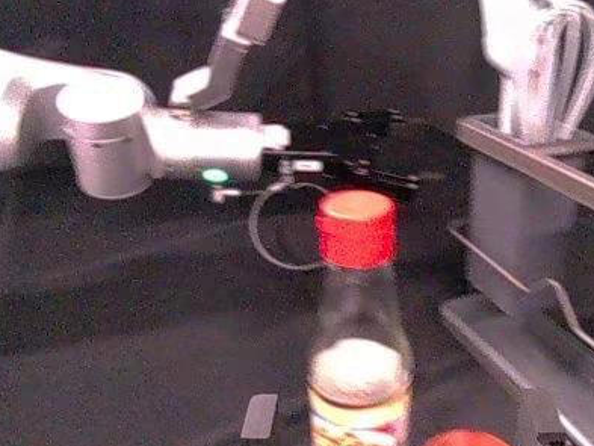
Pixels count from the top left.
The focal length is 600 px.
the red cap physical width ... 3.0 centimetres.
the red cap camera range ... 23.1 centimetres.
